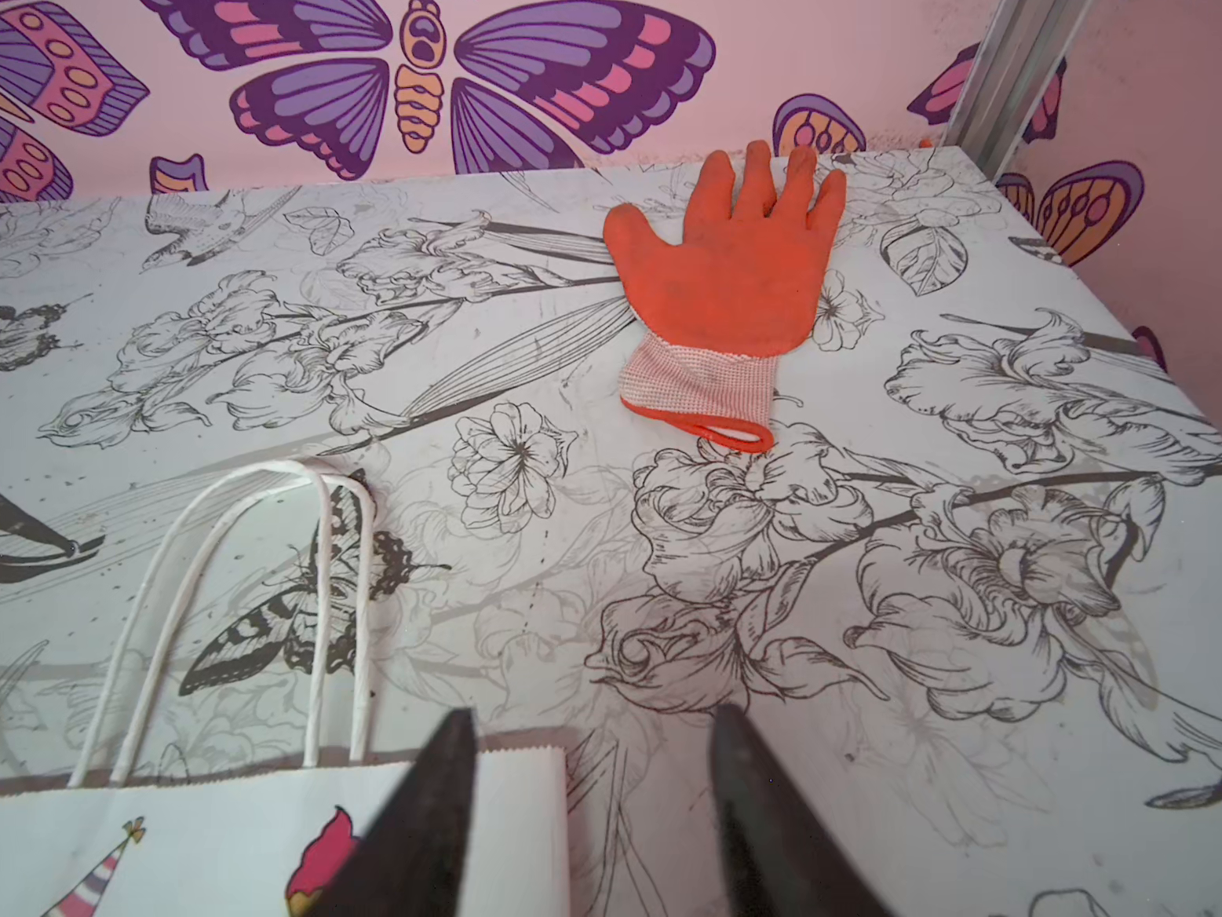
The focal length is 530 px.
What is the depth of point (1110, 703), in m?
0.16
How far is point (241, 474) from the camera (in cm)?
21.4
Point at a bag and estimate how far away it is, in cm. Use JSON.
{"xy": [246, 843], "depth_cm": 15.0}
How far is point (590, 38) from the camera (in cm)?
35.1
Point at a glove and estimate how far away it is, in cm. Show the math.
Position in the image: (723, 294)
Endpoints: (612, 256), (815, 310)
Span in the image = sqrt((815 - 612)^2 + (310 - 256)^2) = 210 px
Actual span: about 10.9 cm
Distance from the camera = focal length * actual span / span in the image = 530 * 10.9 / 210 = 27.5 cm
